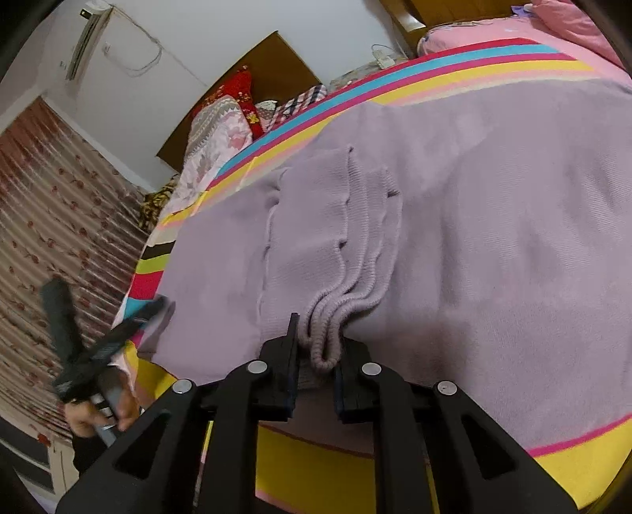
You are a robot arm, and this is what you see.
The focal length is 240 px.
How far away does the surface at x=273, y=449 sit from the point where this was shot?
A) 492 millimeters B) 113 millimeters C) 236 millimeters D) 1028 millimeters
B) 113 millimeters
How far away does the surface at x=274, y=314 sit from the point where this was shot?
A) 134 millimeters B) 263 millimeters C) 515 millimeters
A) 134 millimeters
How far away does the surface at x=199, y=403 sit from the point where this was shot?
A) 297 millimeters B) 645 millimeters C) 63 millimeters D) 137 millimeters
C) 63 millimeters
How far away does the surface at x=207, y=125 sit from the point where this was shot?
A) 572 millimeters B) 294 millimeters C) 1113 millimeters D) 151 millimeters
C) 1113 millimeters
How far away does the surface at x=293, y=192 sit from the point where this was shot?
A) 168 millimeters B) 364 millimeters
A) 168 millimeters
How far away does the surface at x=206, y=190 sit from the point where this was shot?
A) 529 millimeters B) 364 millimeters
A) 529 millimeters
